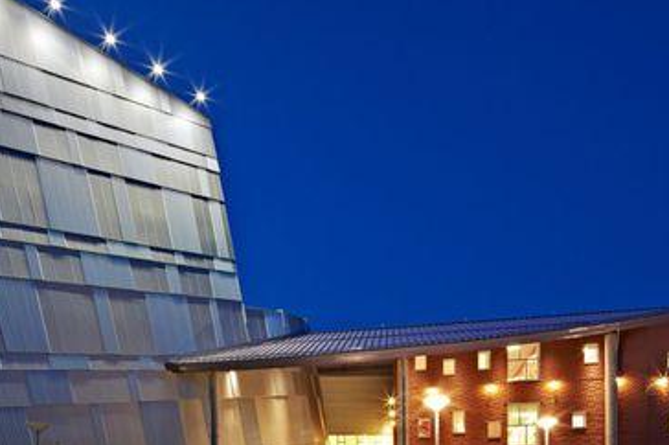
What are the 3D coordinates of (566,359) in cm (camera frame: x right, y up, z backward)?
(1101, -649, -5556)

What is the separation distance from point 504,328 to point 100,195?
66.8ft

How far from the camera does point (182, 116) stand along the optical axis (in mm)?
60263

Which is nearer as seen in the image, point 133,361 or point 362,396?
point 133,361

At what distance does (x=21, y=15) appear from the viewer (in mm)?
50669

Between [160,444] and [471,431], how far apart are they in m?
15.8

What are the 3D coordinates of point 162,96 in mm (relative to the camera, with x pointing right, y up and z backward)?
(-8658, 6335, -59151)

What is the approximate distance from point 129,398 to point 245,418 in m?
7.77

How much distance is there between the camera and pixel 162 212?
185 feet

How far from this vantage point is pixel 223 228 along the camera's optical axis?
60.8 m

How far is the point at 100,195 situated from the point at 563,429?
948 inches

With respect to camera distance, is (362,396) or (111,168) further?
(362,396)

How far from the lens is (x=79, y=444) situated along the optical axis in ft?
154

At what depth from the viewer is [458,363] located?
5846cm

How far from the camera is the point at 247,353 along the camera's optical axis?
54.6m

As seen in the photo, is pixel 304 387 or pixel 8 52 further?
pixel 304 387

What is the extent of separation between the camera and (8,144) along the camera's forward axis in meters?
48.2

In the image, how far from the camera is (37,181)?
162 feet

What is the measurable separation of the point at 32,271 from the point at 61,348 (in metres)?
3.41

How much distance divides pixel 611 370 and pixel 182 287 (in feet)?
67.6

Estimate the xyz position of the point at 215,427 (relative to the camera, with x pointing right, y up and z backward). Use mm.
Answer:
(-5527, -9553, -54308)
